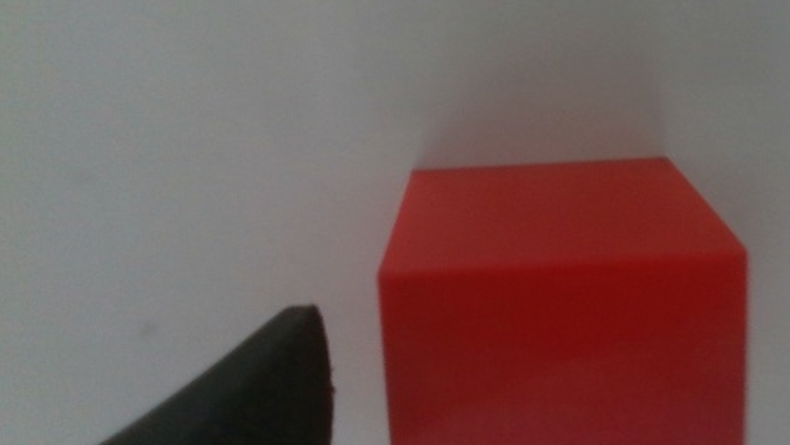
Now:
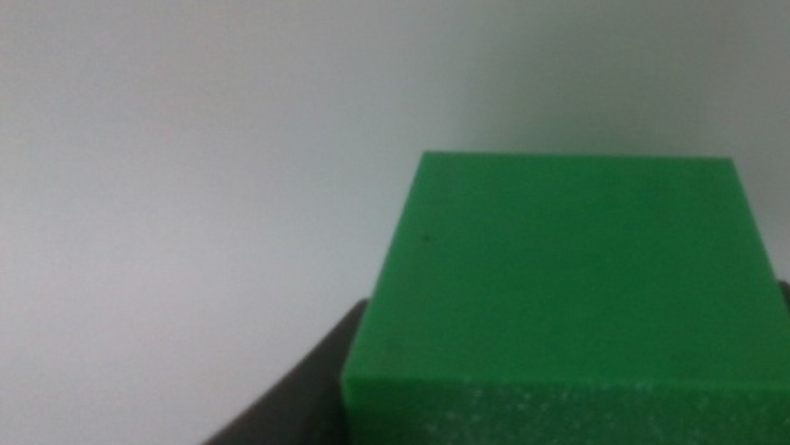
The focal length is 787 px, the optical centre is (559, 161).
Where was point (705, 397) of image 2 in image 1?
moved
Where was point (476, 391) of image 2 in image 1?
moved
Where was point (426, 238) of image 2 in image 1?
moved
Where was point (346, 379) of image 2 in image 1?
on the gripper
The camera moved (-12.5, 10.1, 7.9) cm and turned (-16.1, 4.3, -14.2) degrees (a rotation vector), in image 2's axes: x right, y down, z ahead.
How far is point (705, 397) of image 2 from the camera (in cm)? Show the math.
Match in image 1: it moved, so can't triangulate
Depth: about 8.7 cm
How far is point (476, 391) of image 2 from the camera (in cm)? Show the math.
Match in image 1: it moved, so can't triangulate
Depth: about 8.6 cm
